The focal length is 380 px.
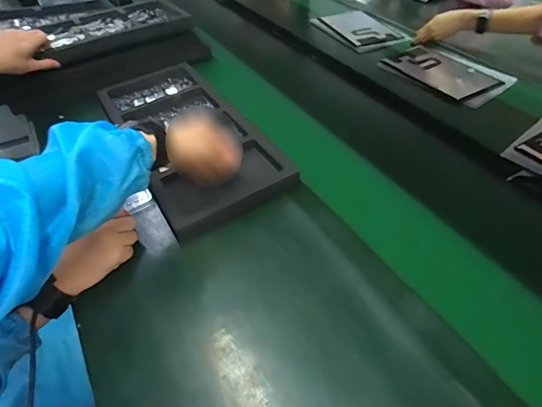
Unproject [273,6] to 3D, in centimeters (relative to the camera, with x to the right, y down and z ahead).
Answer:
(1.1, -77.4, 147.5)

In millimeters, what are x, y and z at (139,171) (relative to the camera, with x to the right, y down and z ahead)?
(-158, -39, 452)

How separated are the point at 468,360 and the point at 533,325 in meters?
0.126

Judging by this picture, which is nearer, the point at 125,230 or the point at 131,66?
the point at 125,230

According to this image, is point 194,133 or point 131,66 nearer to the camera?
point 194,133

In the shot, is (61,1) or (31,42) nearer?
(31,42)

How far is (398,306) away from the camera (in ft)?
1.587

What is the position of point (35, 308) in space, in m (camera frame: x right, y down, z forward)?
(-0.296, 0.131, 0.470)

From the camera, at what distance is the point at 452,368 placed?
1.370ft

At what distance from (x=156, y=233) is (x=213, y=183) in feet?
0.391

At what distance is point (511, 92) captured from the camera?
0.835m

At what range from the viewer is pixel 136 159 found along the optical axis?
1.477ft

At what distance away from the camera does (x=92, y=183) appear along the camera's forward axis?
0.402m

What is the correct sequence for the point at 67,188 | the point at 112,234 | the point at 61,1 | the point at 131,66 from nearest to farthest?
the point at 67,188
the point at 112,234
the point at 131,66
the point at 61,1

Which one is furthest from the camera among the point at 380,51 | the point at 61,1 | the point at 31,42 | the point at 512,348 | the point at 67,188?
the point at 61,1

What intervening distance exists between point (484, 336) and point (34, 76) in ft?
3.168

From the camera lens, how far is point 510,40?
1201mm

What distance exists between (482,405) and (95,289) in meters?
0.502

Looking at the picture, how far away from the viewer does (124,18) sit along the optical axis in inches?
37.81

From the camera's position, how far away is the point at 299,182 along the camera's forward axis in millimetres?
618

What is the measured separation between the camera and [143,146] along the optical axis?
46.2cm

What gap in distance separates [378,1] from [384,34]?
0.480 m

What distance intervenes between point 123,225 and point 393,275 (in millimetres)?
387
